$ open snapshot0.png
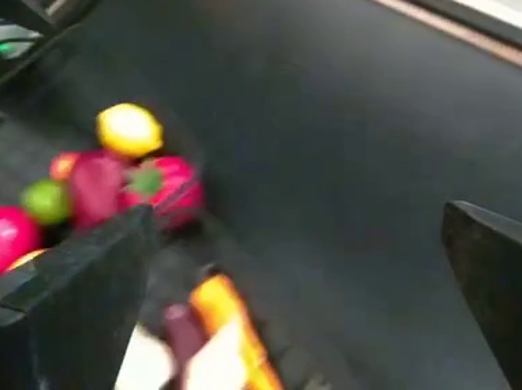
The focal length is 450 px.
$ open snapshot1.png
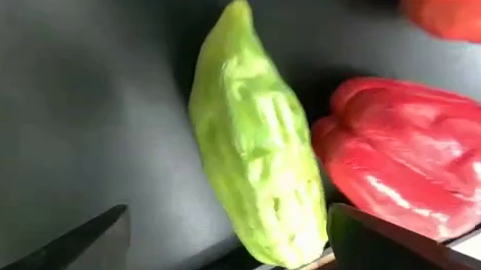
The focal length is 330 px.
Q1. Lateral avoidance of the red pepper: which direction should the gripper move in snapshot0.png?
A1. right

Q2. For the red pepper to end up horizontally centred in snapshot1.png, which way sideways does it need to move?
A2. left

